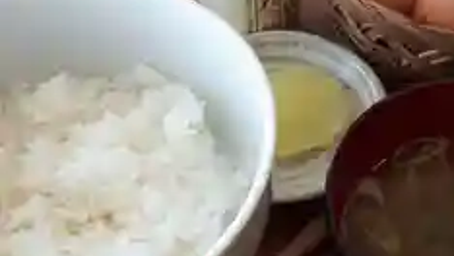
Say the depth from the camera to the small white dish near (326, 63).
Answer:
82.6 cm.
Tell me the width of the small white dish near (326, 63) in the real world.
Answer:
7.6 cm.
